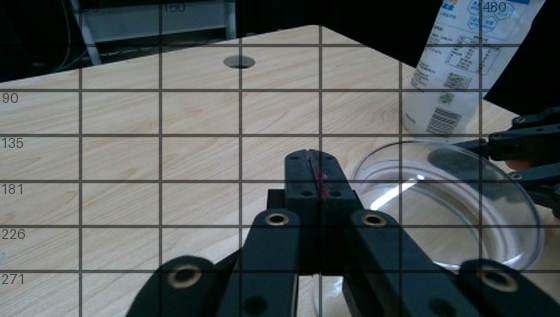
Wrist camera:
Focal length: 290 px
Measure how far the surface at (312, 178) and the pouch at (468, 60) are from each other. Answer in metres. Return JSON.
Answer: {"result_m": 0.261}
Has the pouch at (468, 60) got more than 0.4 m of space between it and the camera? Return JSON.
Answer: {"result": false}
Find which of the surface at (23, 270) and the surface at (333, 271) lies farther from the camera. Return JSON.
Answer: {"result": "surface at (23, 270)"}
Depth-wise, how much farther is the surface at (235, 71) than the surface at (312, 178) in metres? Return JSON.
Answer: {"result_m": 0.330}
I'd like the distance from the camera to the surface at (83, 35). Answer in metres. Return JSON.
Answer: {"result_m": 1.296}
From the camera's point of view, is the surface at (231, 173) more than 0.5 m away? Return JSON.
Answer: {"result": false}
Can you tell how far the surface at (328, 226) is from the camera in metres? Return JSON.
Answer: {"result_m": 0.079}
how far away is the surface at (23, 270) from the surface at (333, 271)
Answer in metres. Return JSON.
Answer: {"result_m": 0.220}
